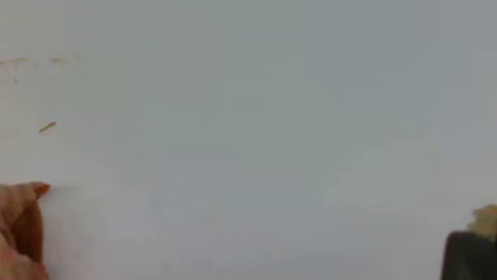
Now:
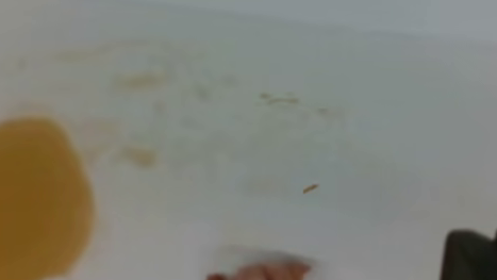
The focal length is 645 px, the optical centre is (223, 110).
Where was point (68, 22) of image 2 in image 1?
out of view
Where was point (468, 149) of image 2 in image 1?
[206, 39]
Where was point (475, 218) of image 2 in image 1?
[224, 92]
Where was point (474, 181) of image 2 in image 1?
[217, 63]
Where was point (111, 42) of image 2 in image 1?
out of view
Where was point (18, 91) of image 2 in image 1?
out of view
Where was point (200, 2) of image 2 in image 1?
out of view
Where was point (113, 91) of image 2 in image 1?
out of view
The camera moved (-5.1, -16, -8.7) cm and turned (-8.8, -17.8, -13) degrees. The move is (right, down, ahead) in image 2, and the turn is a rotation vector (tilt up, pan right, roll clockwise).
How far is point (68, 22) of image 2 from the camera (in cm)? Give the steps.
Match in image 1: out of view, so can't triangulate
Estimated depth ~ 63.0 cm
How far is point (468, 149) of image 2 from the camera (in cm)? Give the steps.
Match in image 1: (206, 39)
Lens distortion: small
Without the rotation = (206, 39) rotated by (8.8, 17.8, 13) degrees = (443, -48)
Shift in y = -48 - 149 = -197 px
Pixels from centre = -48 - 110 = -158 px
Depth = (focal length * move down - pixels from centre * move ahead) / shift = (645 * (-16) - (-158) * (-8.7)) / (-197) = (-10320 - 1374.6) / (-197) = -11694.6 / (-197) = 59.4 cm
